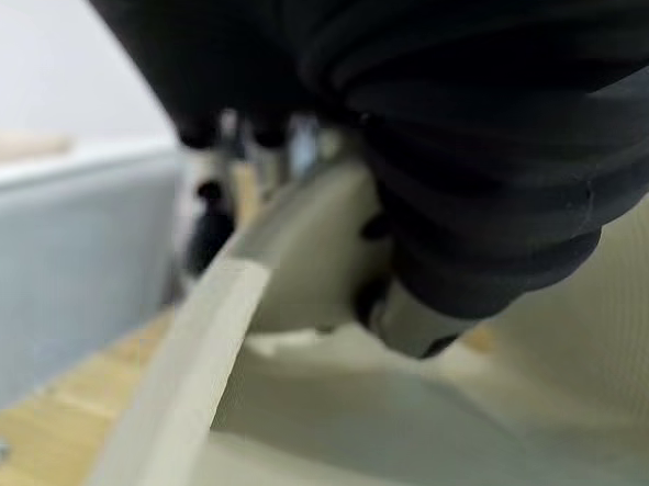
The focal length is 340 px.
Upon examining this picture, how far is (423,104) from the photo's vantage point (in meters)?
0.063

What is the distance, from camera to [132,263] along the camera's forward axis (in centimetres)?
84.0

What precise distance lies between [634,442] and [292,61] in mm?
247

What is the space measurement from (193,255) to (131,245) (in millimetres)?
802

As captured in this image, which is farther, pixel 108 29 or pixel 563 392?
pixel 563 392

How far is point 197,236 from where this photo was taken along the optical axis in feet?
0.492

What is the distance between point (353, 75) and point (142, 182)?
2.946 ft

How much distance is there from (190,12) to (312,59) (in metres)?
0.027

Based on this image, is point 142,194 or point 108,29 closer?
point 108,29

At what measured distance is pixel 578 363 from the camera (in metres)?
0.165

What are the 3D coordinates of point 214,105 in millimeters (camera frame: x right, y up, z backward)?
(-31, 38, -99)

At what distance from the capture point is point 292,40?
0.070 metres

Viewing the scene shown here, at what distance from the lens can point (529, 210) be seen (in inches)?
2.54

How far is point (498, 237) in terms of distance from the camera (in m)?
0.068

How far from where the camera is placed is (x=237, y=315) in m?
0.075

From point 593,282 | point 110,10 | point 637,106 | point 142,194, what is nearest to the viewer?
point 637,106

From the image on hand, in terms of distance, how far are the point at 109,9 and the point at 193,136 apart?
0.044 m

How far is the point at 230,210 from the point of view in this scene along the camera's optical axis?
0.152m

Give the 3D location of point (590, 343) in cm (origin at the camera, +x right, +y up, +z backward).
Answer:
(12.4, -4.7, -15.8)

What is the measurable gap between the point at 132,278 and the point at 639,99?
37.49 inches

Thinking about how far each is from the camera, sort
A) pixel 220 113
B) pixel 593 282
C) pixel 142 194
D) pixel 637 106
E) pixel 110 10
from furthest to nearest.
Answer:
pixel 142 194
pixel 593 282
pixel 220 113
pixel 110 10
pixel 637 106

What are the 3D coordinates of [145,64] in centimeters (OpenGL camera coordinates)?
(-4.4, 4.3, -8.7)

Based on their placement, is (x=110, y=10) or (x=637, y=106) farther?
(x=110, y=10)
